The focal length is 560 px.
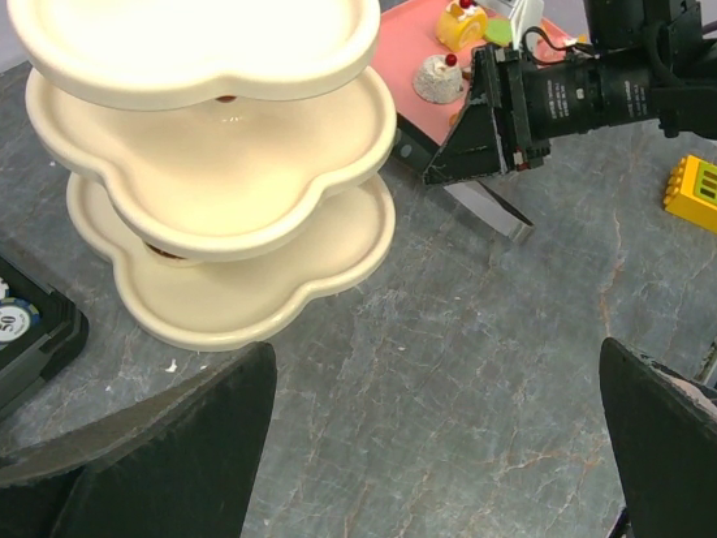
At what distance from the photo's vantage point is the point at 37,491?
0.067 m

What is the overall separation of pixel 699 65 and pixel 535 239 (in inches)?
9.24

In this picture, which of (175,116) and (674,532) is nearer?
(674,532)

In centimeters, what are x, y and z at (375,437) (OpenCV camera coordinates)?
(1.4, 13.3, 44.4)

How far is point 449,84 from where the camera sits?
24.14 inches

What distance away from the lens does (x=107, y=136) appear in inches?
15.28

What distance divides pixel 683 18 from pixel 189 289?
0.425 m

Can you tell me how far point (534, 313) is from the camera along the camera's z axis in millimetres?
507

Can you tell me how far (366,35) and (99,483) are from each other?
0.273 metres

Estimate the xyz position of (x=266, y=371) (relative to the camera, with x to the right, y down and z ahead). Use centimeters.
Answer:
(-2.3, 2.6, 14.6)

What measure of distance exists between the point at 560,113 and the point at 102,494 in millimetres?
419

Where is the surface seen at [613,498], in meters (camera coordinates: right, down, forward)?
(0.207, 0.187, 0.427)

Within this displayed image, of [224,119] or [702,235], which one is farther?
[702,235]

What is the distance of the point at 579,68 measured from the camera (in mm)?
405

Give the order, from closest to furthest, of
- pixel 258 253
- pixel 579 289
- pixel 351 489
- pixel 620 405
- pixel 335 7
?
pixel 620 405 → pixel 335 7 → pixel 258 253 → pixel 351 489 → pixel 579 289

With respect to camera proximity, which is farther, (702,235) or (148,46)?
(702,235)

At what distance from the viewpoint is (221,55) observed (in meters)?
0.296

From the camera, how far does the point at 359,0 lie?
1.036 ft

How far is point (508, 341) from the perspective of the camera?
1.608 ft

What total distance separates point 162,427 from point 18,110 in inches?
23.23

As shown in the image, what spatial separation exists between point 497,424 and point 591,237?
22.7 centimetres

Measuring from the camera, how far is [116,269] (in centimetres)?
48.5

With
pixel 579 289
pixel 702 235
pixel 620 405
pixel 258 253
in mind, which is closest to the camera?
pixel 620 405
